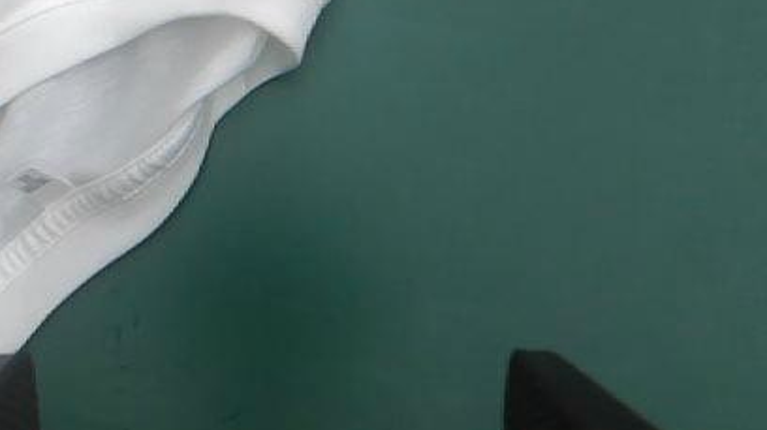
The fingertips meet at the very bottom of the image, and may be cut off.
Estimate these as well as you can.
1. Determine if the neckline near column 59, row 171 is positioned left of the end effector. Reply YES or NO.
YES
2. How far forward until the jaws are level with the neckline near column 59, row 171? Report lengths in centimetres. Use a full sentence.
Measured along the approach axis, the fingertips are short of the neckline near column 59, row 171 by 17.8cm.
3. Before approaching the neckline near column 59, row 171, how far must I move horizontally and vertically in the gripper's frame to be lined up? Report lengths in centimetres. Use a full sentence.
To center the neckline near column 59, row 171 on the tool axis, the gripper moves 6.5cm to the left and 3.2cm down.
